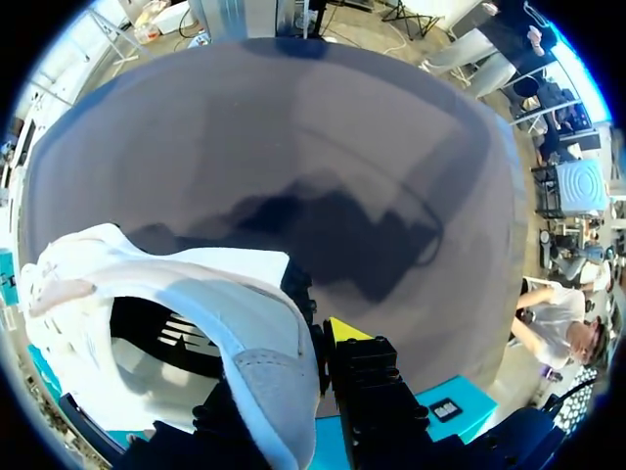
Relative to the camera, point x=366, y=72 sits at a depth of 0.243 m.
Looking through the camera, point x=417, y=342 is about 0.270 m away.
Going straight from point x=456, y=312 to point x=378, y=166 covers 0.280 m.
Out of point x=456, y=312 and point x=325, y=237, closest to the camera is point x=325, y=237.
